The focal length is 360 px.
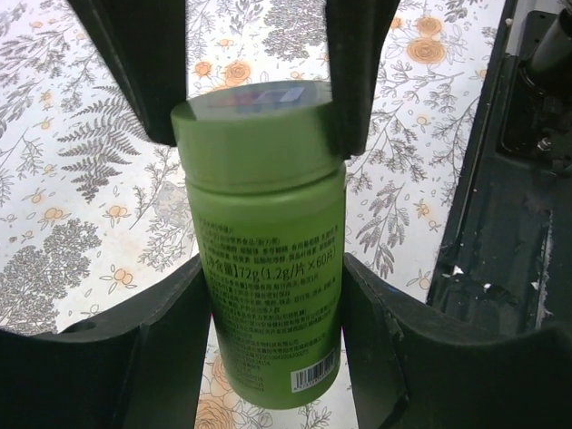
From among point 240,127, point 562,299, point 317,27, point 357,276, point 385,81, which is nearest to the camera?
point 240,127

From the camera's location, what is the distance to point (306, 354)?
0.12m

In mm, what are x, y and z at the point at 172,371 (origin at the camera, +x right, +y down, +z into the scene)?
(-29, 40, 90)

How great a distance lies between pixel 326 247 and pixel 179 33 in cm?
7.2

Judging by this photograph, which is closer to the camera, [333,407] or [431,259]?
[333,407]

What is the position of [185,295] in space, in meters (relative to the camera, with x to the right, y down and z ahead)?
(-0.029, 0.023, 0.102)

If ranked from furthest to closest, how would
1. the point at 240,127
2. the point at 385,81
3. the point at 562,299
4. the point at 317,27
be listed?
the point at 317,27 → the point at 385,81 → the point at 562,299 → the point at 240,127

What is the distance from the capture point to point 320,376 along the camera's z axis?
4.94 inches

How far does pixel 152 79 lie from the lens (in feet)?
0.29

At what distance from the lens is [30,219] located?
1.025ft

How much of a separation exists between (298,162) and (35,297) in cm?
29.5

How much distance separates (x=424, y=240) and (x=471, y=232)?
1.62 inches

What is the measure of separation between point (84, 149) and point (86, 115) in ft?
0.14

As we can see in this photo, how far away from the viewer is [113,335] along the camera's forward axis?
63 millimetres

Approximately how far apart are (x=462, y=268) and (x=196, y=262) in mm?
232

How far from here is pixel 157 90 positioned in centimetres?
9.1

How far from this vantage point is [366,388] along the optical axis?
0.10 metres

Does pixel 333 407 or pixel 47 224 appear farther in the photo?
pixel 47 224

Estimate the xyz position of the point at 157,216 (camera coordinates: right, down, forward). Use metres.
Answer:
(-0.112, 0.002, 0.308)

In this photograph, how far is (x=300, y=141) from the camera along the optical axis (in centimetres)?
8.2

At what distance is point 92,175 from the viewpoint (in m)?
0.33

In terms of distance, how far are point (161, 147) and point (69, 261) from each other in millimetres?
130

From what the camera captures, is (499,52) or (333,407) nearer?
(333,407)
